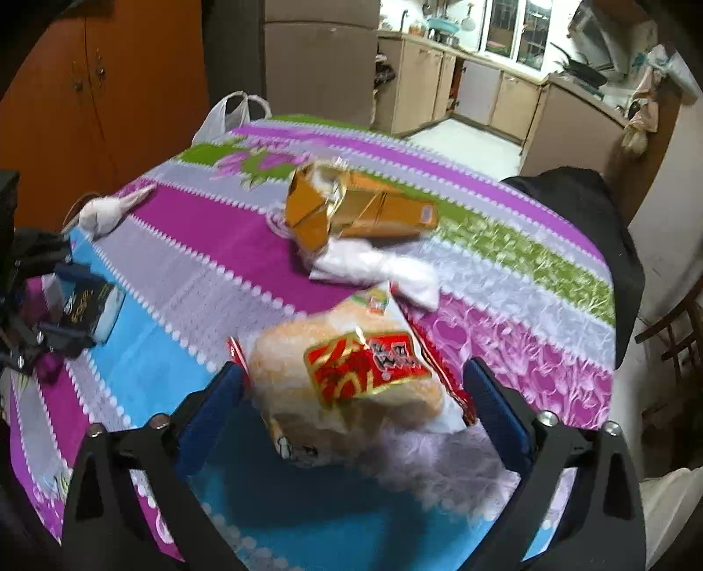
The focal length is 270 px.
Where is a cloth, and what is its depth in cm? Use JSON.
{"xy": [203, 268], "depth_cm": 17.1}
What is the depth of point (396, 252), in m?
0.188
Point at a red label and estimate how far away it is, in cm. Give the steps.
Location: (347, 367)
Edge pixels: (359, 338), (375, 392)
Size in pixels = √((375 − 359)² + (392 − 338)²) = 56 px
Real size ≈ 2.0 cm
Depth = focal length × real size / size in pixels = 270 × 2.0 / 56 = 9.6 cm
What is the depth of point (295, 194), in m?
0.140
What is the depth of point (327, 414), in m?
0.083
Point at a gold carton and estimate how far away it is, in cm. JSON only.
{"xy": [316, 191], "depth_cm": 13.5}
